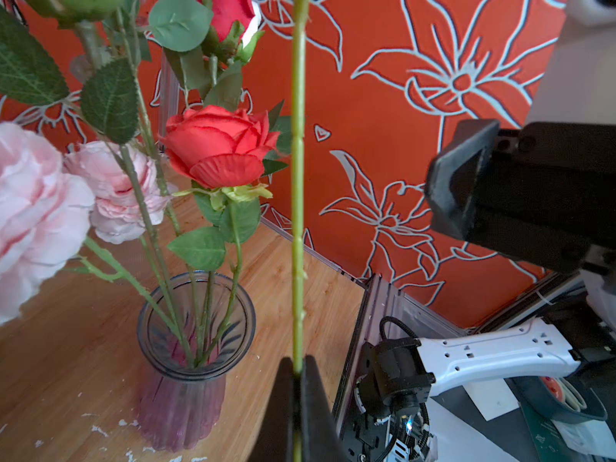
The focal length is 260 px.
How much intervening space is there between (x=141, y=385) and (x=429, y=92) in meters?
0.662

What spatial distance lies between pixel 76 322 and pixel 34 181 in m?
0.403

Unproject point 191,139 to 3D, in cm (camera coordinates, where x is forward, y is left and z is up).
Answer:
(15.8, 7.3, 5.4)

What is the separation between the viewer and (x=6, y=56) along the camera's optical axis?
9.5cm

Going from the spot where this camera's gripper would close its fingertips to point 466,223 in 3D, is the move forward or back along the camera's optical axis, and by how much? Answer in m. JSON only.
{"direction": "forward", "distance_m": 0.062}

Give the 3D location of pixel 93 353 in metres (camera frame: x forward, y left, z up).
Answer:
(0.361, 0.308, -0.164)

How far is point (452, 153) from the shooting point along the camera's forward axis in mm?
113

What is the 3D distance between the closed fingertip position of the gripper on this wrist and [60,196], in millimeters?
115

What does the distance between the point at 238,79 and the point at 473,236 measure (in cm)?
20.1

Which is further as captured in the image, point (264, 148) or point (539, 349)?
point (539, 349)

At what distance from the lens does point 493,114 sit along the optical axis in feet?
1.574

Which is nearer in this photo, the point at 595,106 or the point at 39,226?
the point at 39,226

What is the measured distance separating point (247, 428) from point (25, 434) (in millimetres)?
256

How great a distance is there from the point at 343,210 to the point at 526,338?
1.357 ft

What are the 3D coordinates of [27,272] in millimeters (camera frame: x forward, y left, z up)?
(95, 109, -15)

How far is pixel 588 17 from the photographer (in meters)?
0.121

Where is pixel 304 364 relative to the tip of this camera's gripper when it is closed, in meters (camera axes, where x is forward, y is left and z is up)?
(-0.008, -0.004, 0.006)

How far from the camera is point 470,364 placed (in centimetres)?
37.8

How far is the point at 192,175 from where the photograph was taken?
0.585 feet

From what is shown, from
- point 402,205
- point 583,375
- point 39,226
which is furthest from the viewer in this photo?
point 402,205

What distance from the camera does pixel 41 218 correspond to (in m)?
0.096

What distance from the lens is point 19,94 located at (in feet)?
0.331

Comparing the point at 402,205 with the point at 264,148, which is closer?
the point at 264,148

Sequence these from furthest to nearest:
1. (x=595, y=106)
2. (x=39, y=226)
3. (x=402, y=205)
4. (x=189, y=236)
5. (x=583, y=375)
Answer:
1. (x=402, y=205)
2. (x=583, y=375)
3. (x=189, y=236)
4. (x=595, y=106)
5. (x=39, y=226)

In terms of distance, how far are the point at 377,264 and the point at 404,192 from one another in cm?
20.7

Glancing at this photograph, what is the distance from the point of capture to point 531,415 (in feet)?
1.964

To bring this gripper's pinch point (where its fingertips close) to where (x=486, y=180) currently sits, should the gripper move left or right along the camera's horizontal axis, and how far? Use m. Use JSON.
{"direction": "right", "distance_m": 0.112}
